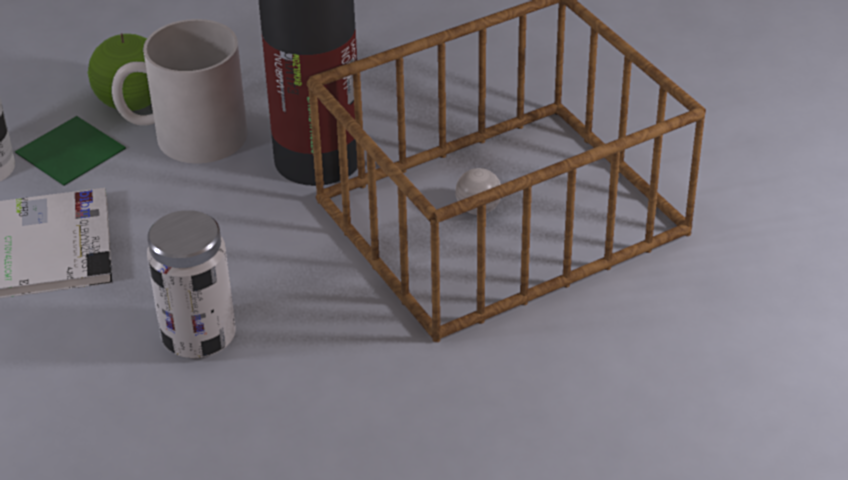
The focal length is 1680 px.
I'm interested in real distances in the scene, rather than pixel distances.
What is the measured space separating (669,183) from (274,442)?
0.490 meters

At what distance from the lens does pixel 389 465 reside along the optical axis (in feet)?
4.487

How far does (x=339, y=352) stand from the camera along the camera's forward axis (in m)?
1.466

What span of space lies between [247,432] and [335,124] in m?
0.341

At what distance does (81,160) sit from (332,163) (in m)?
0.257

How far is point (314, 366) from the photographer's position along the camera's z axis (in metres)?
1.454

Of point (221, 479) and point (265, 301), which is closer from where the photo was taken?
point (221, 479)

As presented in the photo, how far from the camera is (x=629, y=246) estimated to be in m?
1.546

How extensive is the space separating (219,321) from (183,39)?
36.1 cm

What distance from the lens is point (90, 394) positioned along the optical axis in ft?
4.702

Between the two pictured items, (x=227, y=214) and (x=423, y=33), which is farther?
(x=423, y=33)

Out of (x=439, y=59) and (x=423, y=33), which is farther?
(x=423, y=33)

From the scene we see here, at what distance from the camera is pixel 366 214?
160.5 cm

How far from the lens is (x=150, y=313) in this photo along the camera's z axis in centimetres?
150.7

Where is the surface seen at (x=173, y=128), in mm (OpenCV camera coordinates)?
(-245, -109, 1645)

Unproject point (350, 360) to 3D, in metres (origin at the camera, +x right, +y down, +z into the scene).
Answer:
(-0.064, 0.105, 1.458)

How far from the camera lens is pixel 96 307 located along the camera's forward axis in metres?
1.514
